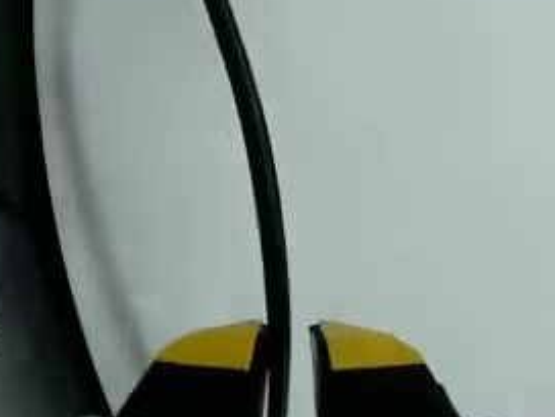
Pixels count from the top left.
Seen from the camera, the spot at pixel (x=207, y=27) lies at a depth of 221 millimetres.
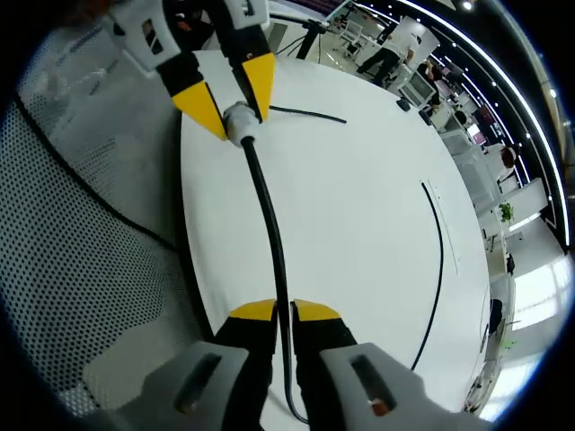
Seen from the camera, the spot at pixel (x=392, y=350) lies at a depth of 207 millimetres.
